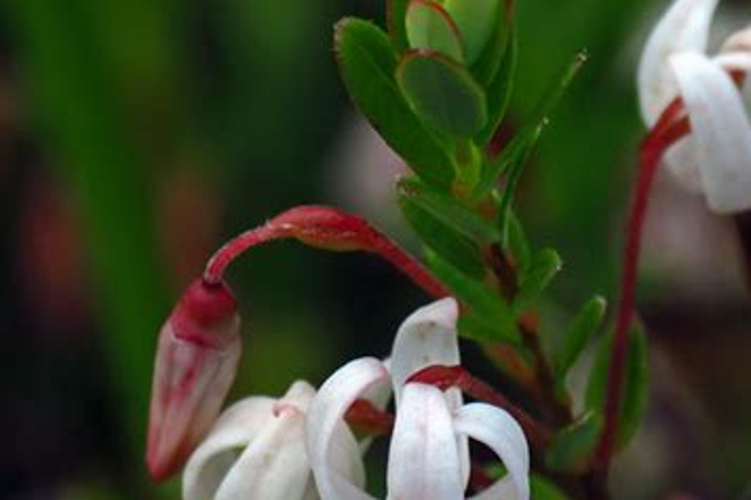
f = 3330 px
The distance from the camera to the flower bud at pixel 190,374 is 15 cm.
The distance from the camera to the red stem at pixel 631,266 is 15 cm.
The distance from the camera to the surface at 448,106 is 14 cm.
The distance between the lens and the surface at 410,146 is 14 cm.
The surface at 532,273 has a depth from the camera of 14 cm.
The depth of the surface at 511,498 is 14 cm.
